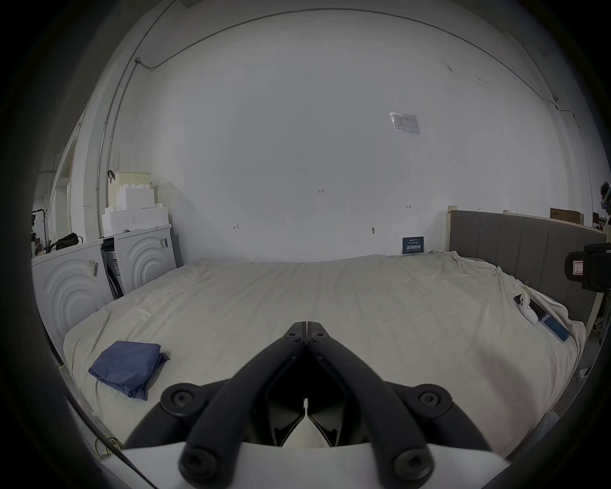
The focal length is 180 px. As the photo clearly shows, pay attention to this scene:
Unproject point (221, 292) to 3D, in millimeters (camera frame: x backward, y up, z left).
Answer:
(-727, -211, 374)

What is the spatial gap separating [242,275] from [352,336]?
711 millimetres

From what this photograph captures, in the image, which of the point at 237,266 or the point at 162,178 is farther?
the point at 162,178

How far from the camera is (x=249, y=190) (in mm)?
1206

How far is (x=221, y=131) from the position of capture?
113.4cm

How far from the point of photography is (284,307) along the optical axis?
60.1 centimetres

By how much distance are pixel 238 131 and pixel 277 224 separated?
784 mm

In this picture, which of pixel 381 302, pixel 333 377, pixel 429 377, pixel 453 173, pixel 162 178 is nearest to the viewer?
pixel 333 377

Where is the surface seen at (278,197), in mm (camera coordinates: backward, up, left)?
(-1194, 324, 186)

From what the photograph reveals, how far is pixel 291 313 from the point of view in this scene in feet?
1.835

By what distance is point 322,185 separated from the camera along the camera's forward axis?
114.9cm

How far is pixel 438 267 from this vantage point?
0.772m

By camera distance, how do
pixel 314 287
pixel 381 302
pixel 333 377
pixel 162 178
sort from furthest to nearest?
pixel 162 178
pixel 314 287
pixel 381 302
pixel 333 377

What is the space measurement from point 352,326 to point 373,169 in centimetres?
101.6

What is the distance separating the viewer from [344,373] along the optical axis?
61mm

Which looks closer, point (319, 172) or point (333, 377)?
point (333, 377)

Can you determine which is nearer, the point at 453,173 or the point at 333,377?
the point at 333,377

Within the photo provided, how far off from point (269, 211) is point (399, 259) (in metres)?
0.912

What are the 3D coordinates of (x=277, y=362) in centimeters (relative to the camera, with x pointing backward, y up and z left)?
(-6.8, -5.2, 1.3)

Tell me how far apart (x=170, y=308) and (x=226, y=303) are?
0.828 feet

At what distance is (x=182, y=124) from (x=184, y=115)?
0.105 metres

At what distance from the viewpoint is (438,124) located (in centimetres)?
93.7

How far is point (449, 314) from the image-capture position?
420 millimetres
